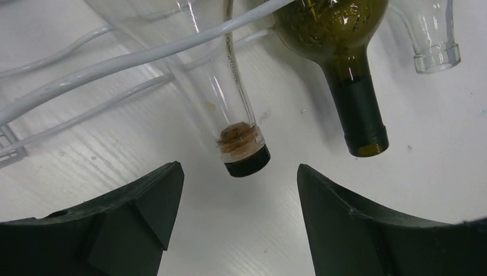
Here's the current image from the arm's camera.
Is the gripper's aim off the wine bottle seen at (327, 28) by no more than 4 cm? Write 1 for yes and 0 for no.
0
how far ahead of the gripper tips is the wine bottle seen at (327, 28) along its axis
6.3 cm
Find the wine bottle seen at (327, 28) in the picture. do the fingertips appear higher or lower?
lower
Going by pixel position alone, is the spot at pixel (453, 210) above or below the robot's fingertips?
below
